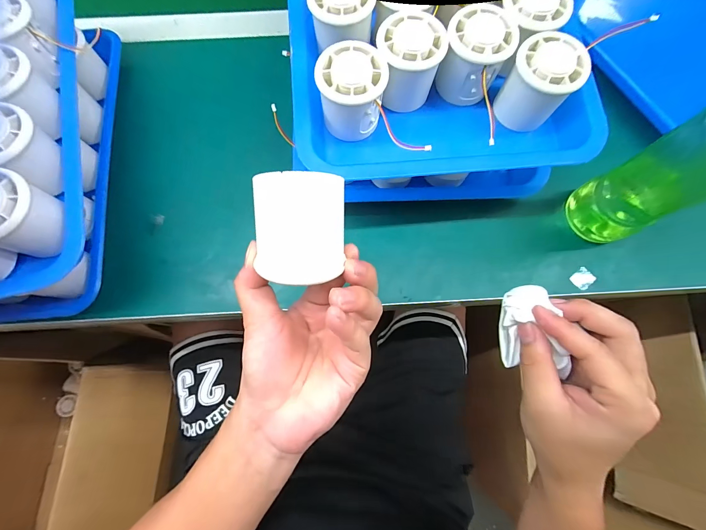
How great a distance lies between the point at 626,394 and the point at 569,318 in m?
0.05

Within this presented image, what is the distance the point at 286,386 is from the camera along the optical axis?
20.6cm

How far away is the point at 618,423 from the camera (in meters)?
0.20

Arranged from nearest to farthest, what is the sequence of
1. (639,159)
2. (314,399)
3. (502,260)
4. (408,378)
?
1. (314,399)
2. (639,159)
3. (502,260)
4. (408,378)

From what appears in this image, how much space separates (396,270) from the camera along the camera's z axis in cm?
33.4

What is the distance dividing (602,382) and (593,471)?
6.6 cm

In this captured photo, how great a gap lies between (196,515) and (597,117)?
44.2 cm

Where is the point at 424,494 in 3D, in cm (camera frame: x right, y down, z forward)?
(8.8, 28.3, 39.3)

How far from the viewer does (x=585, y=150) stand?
0.869ft

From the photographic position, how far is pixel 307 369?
219mm

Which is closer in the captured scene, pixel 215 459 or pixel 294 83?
pixel 215 459

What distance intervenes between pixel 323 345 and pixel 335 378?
2.9 cm

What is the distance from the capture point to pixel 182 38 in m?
0.41

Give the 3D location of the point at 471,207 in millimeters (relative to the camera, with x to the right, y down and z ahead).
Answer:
(131, -63, 352)

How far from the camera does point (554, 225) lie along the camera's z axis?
34.2 centimetres

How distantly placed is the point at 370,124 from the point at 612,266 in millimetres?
292

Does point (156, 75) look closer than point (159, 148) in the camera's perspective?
No

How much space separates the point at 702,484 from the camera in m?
0.61

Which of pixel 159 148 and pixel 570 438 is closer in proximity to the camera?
pixel 570 438

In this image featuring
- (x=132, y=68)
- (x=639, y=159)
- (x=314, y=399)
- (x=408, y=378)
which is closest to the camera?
(x=314, y=399)

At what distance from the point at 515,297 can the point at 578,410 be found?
0.269 ft

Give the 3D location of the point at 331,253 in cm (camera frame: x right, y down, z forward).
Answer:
(-1.3, -0.7, 19.6)

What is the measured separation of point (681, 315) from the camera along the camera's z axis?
0.61m
